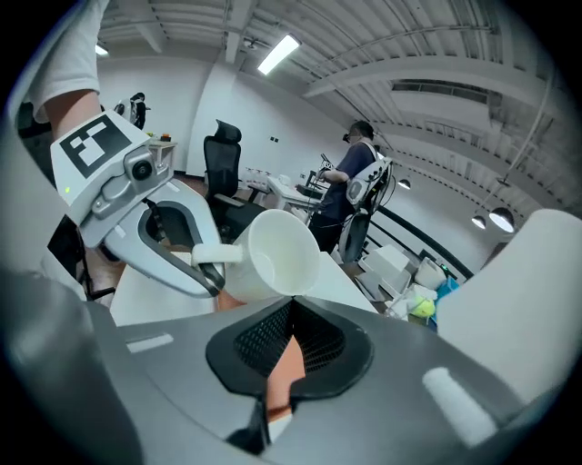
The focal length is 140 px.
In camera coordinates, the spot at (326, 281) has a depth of 38.5 centimetres.
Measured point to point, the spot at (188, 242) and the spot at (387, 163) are 108.5 centimetres apart.
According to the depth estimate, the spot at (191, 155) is 251.4 centimetres from the camera.
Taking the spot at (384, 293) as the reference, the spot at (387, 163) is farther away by 33.5 centimetres.
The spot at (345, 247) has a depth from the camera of 99.5 centimetres.
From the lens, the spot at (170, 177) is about 10.7 centimetres away.
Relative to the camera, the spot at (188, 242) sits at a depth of 13.0 centimetres.
